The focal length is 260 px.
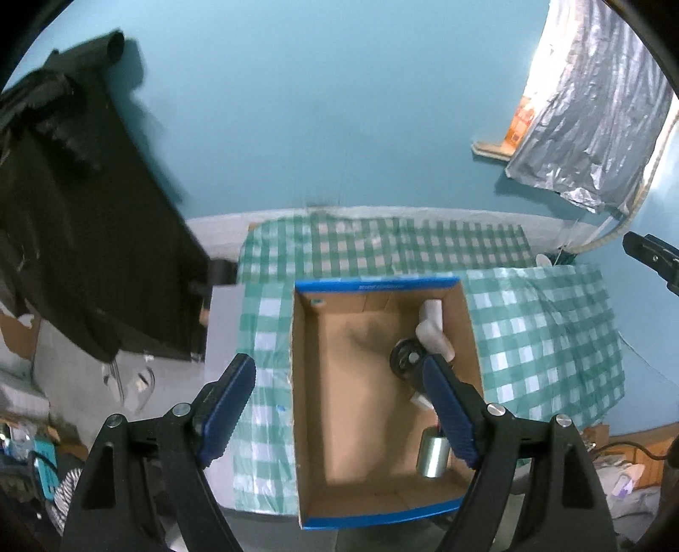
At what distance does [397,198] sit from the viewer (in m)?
0.864

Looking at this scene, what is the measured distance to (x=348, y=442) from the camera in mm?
334

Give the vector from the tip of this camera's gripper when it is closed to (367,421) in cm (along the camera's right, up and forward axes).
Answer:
(4.4, -16.6, 21.8)

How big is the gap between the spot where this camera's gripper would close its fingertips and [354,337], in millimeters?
283

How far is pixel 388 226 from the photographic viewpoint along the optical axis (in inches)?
35.72

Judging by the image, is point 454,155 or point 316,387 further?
point 454,155

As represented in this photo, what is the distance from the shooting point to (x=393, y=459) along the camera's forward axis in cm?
32.0

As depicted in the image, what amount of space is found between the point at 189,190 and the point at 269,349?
27.26 inches

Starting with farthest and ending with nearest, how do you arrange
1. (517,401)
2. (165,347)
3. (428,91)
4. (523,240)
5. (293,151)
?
(523,240) > (165,347) > (293,151) > (428,91) > (517,401)

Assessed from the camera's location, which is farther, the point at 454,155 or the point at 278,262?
the point at 278,262

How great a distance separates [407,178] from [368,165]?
14.5 cm

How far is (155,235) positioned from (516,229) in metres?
1.398

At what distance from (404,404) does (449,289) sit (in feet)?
0.609

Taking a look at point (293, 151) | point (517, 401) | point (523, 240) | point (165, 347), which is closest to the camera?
point (517, 401)

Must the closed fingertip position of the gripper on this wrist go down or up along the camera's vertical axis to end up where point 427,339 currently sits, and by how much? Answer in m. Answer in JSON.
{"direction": "down", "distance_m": 0.040}

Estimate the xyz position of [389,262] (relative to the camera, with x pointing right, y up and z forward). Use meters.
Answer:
(0.174, 0.079, 0.861)

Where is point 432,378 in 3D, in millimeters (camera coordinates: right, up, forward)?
(43, -42, 107)

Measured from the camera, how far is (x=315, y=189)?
2.686ft

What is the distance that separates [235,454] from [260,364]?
157 millimetres

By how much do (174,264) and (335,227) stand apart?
2.006 ft

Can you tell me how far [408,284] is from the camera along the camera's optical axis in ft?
1.106

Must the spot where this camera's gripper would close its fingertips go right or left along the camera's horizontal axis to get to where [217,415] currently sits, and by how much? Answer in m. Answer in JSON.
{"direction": "left", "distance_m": 0.042}

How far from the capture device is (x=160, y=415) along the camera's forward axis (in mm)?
929

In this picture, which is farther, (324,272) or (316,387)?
(324,272)

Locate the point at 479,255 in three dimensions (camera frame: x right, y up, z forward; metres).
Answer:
(0.546, 0.116, 0.890)

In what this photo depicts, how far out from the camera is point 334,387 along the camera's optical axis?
372 mm

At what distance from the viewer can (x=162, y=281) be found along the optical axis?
74.4cm
